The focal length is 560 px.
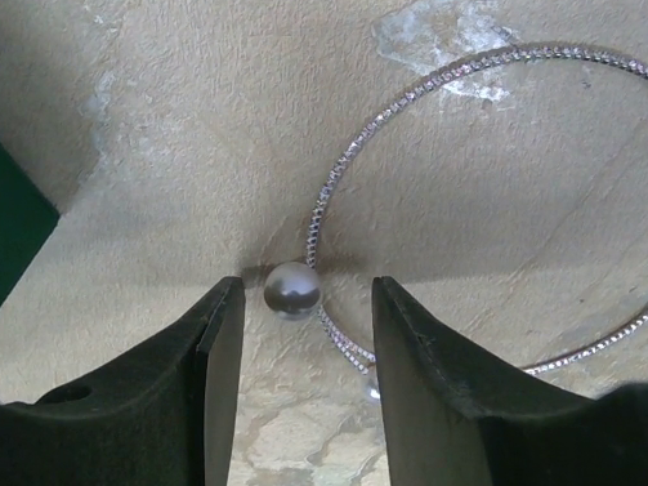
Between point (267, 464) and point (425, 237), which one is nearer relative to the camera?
point (425, 237)

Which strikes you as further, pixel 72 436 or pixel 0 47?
pixel 0 47

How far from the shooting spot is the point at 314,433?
19.4cm

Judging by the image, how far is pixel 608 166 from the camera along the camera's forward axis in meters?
0.14

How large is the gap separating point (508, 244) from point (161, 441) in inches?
4.37

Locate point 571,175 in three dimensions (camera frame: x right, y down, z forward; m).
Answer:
(0.062, -0.017, 0.140)

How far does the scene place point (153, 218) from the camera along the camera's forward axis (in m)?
0.14

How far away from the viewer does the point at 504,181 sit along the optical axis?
140mm

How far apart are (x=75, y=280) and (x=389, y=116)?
9.6 centimetres

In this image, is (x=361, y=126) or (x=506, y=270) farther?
(x=506, y=270)

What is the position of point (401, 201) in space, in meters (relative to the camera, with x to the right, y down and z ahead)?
(0.020, -0.011, 0.143)

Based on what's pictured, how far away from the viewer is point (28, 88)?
123 mm

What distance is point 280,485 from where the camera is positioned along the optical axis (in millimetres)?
211

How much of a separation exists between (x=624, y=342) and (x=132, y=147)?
0.15 m

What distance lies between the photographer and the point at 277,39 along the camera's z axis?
119 millimetres

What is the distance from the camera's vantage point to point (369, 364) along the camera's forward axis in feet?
0.58

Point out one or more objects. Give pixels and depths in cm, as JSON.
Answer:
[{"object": "table", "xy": [142, 66], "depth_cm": 12.1}]

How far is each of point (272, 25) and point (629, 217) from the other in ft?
0.34
